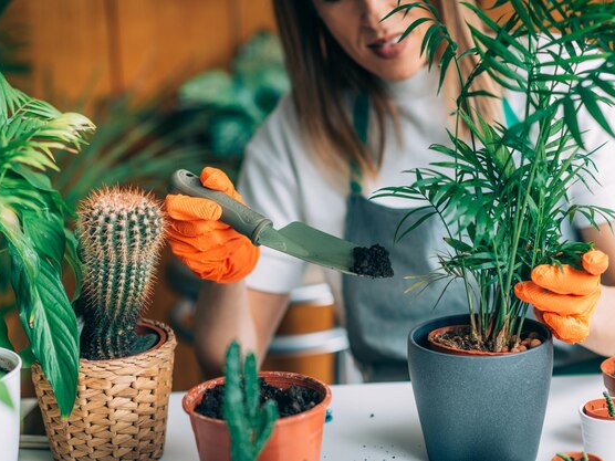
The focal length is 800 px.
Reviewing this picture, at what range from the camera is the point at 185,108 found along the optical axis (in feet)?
8.85

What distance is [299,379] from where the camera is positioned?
0.97 m

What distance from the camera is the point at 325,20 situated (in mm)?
1530

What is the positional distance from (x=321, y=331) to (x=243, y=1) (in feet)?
4.41

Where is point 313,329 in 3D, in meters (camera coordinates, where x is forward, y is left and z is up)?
(2.07, -0.02, -0.26)

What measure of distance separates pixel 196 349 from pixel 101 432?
1.85 feet

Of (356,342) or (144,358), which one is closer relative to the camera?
(144,358)

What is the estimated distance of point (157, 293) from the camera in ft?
9.30

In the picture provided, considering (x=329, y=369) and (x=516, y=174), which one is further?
(x=329, y=369)

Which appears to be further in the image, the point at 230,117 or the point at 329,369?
the point at 230,117

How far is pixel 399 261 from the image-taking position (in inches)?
62.6

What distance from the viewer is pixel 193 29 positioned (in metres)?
2.85

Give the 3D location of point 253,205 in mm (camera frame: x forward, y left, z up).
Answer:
(1692, 114, 54)

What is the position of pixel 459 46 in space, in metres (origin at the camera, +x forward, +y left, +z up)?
(1.45, -0.28, 0.33)

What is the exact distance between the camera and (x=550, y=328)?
994 millimetres

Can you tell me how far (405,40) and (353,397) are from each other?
681mm

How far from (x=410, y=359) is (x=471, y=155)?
256 mm

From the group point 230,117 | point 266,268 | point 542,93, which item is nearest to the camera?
point 542,93

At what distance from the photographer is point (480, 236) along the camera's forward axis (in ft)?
2.84

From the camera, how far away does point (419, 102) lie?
1637mm

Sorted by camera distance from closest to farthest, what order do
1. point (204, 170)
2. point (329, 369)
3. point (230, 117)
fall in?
point (204, 170), point (329, 369), point (230, 117)

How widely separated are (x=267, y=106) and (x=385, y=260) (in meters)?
1.67

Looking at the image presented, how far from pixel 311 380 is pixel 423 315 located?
27.2 inches
